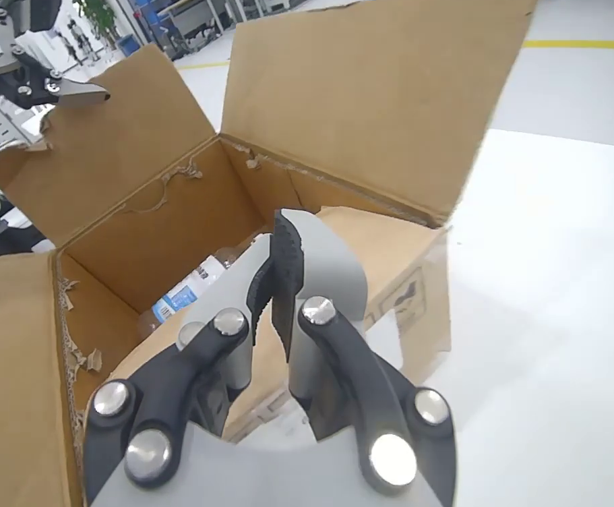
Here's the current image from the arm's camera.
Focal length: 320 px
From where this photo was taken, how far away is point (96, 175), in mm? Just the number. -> 316
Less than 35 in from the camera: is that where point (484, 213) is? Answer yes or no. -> Yes.
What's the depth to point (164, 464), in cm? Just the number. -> 5.3
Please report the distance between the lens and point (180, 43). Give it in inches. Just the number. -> 178.0
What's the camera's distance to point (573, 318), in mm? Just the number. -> 279
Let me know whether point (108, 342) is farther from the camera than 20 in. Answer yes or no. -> No.
